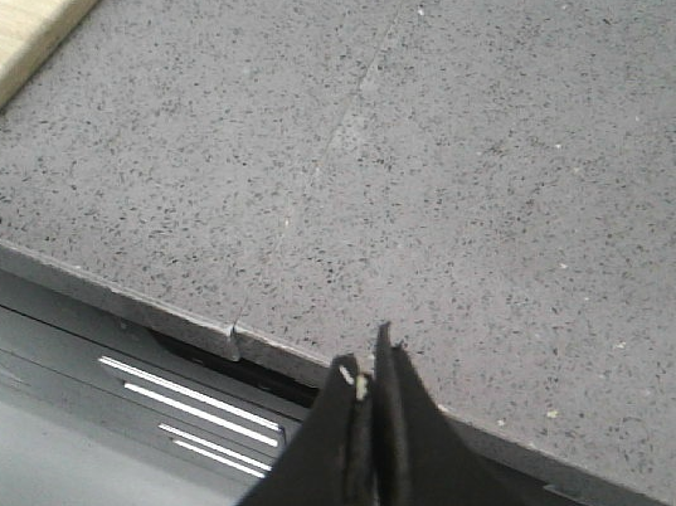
Is the point at (523, 107) or is the point at (24, 217) the farther one from the camera?
point at (523, 107)

nearer the camera? the point at (149, 457) or the point at (453, 4)
point at (453, 4)

What distance separates the point at (423, 184) from the camera? Use centimeters. Digits only.
31.6

Tell me how far into the scene the point at (538, 82) sits, measured from the camera. Use centimeters. Digits only.
35.4

Is the point at (572, 413) less than 60cm away from where the picture was taken? Answer yes or no.
yes

